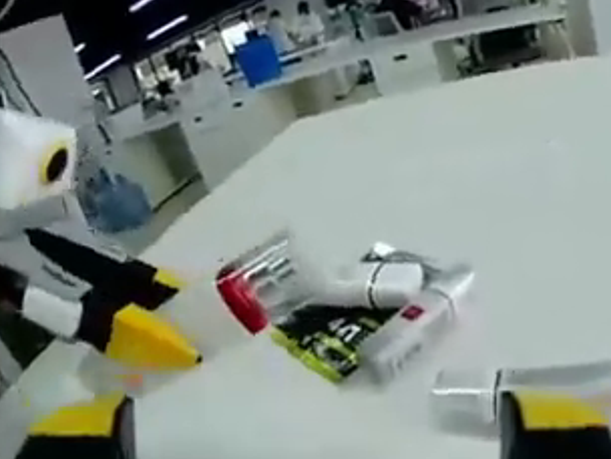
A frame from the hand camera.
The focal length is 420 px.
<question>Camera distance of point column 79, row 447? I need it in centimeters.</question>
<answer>About 7.6 centimeters.</answer>
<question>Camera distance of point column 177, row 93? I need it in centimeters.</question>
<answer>About 315.1 centimeters.</answer>
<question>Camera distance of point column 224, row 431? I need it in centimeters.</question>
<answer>About 30.5 centimeters.</answer>
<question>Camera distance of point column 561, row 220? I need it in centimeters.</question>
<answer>About 37.0 centimeters.</answer>
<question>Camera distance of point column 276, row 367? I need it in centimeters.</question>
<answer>About 35.4 centimeters.</answer>
